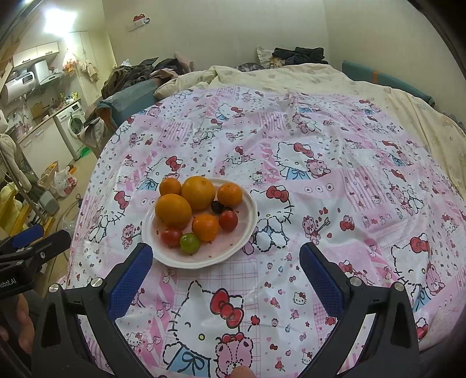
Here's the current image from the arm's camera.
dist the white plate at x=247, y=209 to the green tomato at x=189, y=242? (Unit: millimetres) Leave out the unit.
110
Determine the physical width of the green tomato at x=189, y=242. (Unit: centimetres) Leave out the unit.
3.3
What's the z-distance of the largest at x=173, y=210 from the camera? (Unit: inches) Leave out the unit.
10.8
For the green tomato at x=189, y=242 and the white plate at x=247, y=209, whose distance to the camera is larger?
white plate
